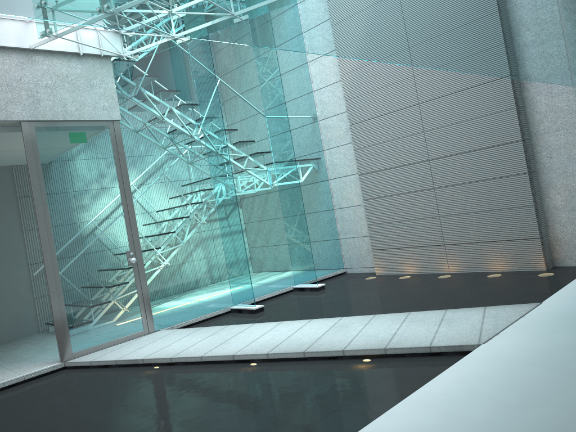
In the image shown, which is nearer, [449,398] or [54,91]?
[449,398]

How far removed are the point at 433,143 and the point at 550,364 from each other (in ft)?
10.8

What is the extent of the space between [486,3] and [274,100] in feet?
9.59

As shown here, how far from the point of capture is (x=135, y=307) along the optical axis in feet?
15.3

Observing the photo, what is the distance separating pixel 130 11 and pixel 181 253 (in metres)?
3.71

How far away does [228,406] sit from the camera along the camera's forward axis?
8.85 feet

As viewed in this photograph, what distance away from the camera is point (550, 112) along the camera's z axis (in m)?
4.65

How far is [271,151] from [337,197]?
1.17m

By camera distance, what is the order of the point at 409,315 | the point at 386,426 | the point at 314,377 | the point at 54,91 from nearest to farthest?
1. the point at 386,426
2. the point at 314,377
3. the point at 409,315
4. the point at 54,91

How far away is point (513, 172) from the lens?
4.78 m

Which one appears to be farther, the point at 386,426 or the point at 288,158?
the point at 288,158

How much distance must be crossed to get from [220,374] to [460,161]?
10.8ft

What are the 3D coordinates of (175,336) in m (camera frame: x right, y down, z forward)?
(-0.99, 1.21, 4.39)

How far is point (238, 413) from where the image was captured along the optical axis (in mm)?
2573

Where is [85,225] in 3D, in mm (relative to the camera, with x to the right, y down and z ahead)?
(-1799, 236, 4436)

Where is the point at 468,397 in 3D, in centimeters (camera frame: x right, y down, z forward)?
(78, 86, 215)

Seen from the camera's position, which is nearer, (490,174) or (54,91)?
(54,91)

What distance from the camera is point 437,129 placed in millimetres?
5280

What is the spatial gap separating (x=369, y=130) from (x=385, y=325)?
2961 mm

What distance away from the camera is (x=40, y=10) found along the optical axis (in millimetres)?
1375

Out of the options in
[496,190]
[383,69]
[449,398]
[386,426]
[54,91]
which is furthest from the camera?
[383,69]

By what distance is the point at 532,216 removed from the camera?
4695mm

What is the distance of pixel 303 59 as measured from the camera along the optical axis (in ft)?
21.9
